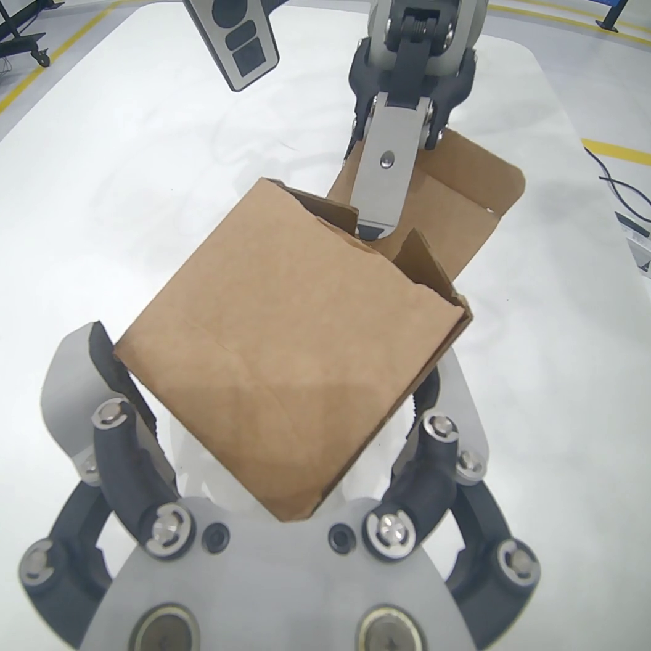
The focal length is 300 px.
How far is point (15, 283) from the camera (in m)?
0.204
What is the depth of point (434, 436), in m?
0.077
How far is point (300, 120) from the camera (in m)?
0.284
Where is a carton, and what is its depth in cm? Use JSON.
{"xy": [276, 298], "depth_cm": 10.0}
